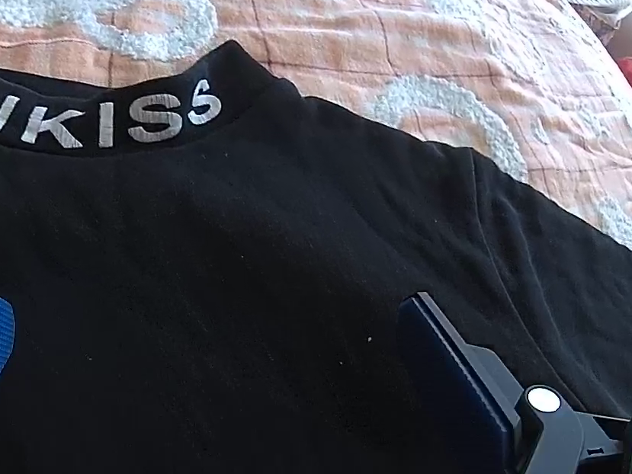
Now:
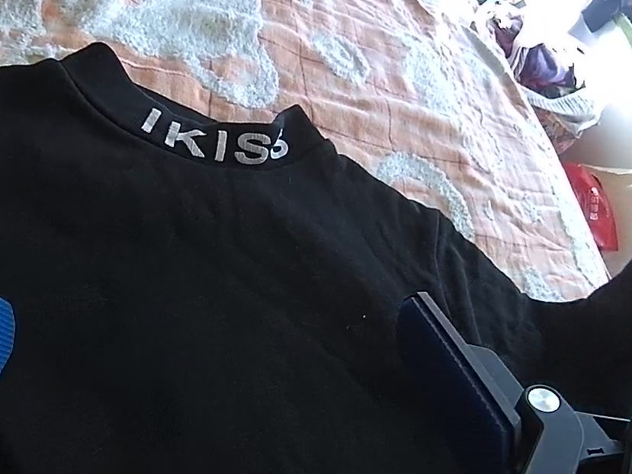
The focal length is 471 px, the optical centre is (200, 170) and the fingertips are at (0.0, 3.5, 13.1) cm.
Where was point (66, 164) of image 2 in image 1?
out of view
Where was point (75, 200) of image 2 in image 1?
out of view
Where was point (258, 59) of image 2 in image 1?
out of view
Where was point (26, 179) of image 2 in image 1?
out of view
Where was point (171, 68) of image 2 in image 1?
[56, 36]
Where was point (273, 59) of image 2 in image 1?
out of view
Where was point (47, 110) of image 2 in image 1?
out of view
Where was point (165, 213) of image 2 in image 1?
[18, 238]
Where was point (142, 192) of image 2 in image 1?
out of view
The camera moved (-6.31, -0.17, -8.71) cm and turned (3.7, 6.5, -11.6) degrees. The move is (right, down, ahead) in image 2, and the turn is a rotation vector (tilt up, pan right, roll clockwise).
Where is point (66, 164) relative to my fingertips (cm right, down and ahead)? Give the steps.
Same point in image 1: out of view, so can't triangulate
Depth by eye ≈ 21.3 cm
Right of the camera = (x − centre x) × depth / focal length = (66 − 200) × 21.3 / 471 = -6.1 cm
Down from the camera = (y − centre y) × depth / focal length = (164 − 170) × 21.3 / 471 = -0.3 cm
Offset = (right, down, depth) − fingertips = (-6.1, -0.3, 21.3) − (0.0, 3.5, 13.1) = (-6.1, -3.8, 8.2) cm
Would closing now pinch that exact spot? no
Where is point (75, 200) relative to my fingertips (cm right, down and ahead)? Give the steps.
Same point in image 1: out of view, so can't triangulate
Depth by eye ≈ 20.7 cm
Right of the camera ≈ -5.7 cm
Down from the camera ≈ 1.3 cm
Offset = (right, down, depth) − fingertips = (-5.7, 1.3, 20.7) − (0.0, 3.5, 13.1) = (-5.7, -2.2, 7.6) cm
Would closing now pinch that exact spot? no
